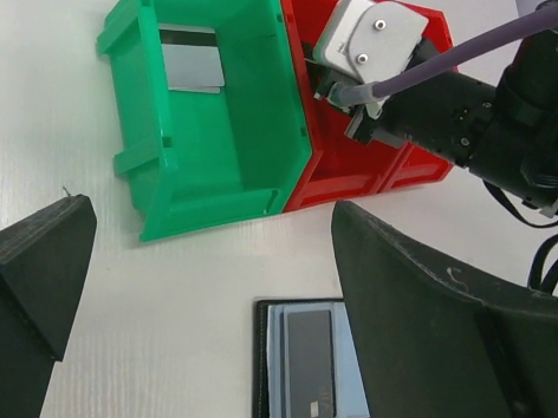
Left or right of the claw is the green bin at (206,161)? left
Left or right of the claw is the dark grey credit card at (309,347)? right
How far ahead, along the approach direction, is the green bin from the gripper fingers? ~14.6 centimetres
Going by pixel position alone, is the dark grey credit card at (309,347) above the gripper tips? no
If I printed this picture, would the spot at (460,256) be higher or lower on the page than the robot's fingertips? lower
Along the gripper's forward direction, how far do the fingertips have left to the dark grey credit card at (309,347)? ~3.4 centimetres
